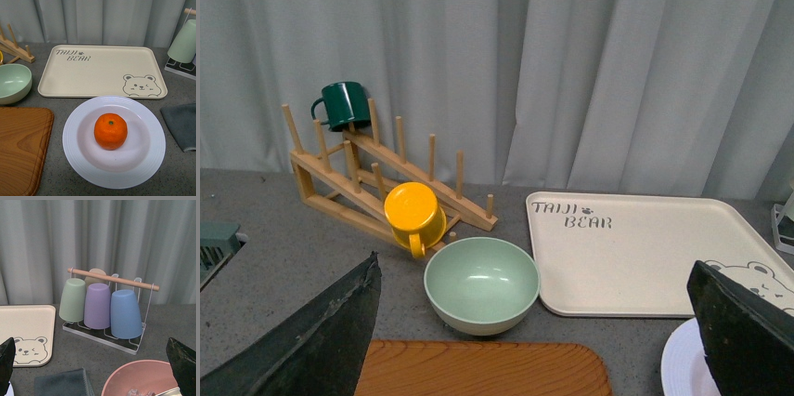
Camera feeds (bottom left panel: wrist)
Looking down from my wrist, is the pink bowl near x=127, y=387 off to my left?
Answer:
no
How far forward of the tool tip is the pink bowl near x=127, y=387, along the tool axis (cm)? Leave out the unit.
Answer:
14.3
